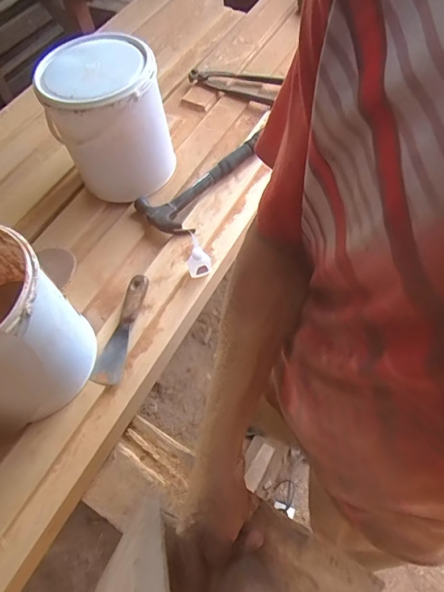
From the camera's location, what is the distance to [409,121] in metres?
0.198

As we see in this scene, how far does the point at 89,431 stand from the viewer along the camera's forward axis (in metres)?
0.532

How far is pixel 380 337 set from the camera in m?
0.285

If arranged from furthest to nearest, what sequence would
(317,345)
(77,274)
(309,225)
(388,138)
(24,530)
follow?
(77,274) > (24,530) > (317,345) > (309,225) > (388,138)

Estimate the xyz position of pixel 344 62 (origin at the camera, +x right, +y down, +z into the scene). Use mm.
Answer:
(69, -130, 227)

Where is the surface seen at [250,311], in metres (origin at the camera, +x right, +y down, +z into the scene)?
(0.028, 0.015, 0.396)

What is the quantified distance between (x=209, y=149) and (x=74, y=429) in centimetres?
55.4

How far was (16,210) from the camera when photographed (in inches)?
31.36

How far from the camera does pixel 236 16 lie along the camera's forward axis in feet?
3.432

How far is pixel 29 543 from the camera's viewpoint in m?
0.477

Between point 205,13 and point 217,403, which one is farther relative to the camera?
point 205,13

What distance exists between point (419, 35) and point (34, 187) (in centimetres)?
78.8

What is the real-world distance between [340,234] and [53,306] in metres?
0.339

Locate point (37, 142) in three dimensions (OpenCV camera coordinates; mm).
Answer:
(-381, -317, 842)

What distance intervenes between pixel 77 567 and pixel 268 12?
5.032 ft

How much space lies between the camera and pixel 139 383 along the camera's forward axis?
22.25 inches

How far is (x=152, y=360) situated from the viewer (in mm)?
581

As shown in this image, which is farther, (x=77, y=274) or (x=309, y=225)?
(x=77, y=274)

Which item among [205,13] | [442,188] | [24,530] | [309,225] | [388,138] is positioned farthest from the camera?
[205,13]

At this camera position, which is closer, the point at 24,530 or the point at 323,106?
the point at 323,106

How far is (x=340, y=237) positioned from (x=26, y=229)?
2.005ft

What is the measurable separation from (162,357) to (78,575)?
88.6 cm

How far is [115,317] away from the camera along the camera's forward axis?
1.983 feet
